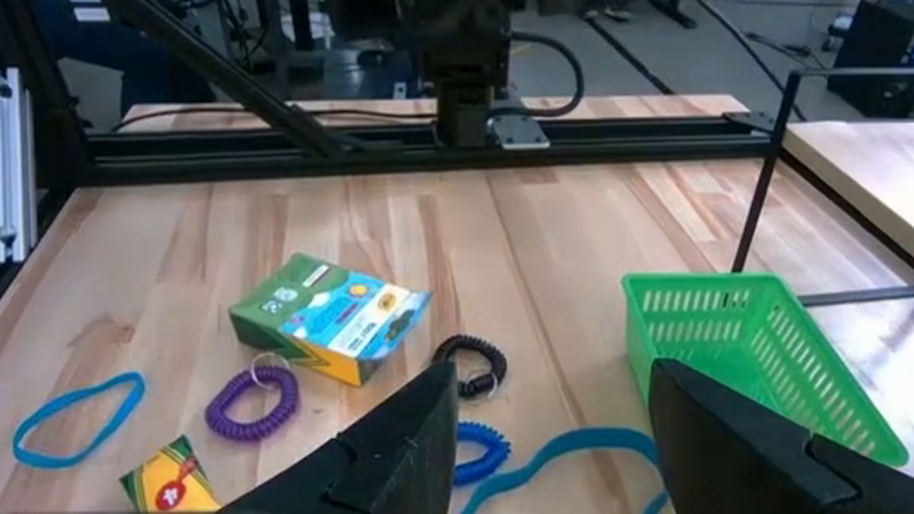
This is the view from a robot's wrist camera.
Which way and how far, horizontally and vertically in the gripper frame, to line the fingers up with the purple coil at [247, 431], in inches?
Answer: Go 6.3 in left and 5.2 in down.
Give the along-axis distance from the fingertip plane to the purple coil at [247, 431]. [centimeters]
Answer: 18.7 cm in the pointing direction.
